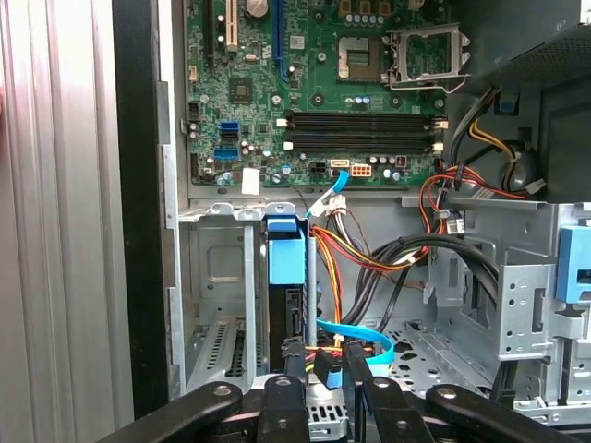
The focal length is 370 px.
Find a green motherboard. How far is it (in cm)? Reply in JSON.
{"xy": [294, 103], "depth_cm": 34.0}
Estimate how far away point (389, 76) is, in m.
0.342
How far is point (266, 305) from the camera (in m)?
0.221
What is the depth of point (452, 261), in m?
0.326
